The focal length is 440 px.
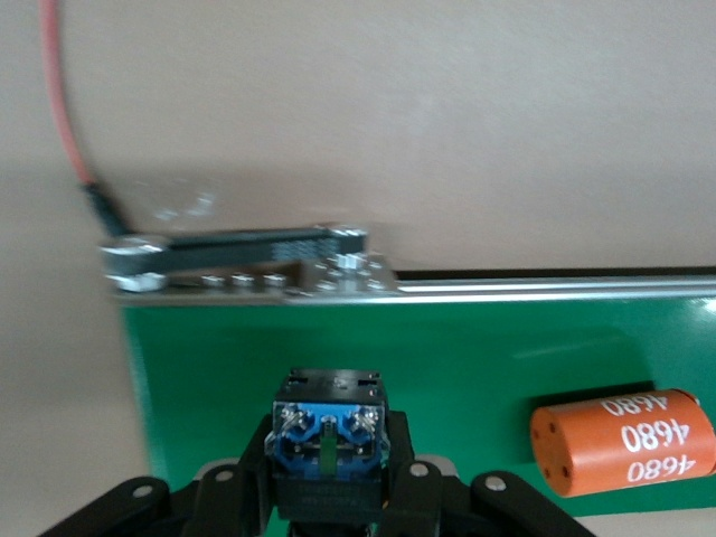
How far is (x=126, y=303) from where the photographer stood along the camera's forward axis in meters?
0.199

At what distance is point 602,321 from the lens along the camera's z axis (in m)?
0.228

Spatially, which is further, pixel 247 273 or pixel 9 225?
pixel 9 225

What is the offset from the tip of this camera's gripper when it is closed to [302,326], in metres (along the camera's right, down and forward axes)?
(-0.018, -0.037, 0.046)

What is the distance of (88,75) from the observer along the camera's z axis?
0.740 ft

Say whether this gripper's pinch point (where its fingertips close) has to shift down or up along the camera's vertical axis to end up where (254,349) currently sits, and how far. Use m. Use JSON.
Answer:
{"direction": "up", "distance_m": 0.025}

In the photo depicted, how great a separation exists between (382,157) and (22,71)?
19.3 cm

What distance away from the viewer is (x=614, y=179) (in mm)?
276

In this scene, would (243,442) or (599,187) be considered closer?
(243,442)

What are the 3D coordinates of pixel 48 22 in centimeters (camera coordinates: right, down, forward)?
(-15.7, -12.6, 21.6)

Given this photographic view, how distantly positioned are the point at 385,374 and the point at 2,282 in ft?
0.762

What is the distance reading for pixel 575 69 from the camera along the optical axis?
0.824ft

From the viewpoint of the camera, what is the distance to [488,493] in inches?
4.10

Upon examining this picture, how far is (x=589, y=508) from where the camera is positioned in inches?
10.36

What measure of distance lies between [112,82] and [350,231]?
0.489 feet

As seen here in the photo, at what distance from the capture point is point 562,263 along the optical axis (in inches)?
11.45

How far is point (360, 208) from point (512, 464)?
0.573ft

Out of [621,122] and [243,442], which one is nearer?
[243,442]

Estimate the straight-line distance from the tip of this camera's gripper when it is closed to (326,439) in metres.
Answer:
0.043

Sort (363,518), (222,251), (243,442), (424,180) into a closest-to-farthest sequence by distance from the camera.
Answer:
(363,518) < (222,251) < (243,442) < (424,180)

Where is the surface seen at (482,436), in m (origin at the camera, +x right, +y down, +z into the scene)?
(0.068, 0.091, 0.241)

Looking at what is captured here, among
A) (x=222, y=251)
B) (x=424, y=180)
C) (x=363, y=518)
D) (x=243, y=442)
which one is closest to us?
(x=363, y=518)

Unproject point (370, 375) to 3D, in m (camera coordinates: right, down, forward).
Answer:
(0.003, 0.035, 0.151)

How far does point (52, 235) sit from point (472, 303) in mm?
240

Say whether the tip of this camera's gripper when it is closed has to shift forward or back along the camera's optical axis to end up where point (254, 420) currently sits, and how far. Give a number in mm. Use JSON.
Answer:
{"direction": "forward", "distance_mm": 61}

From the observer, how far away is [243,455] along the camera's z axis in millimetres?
130

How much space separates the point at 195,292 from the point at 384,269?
101 mm
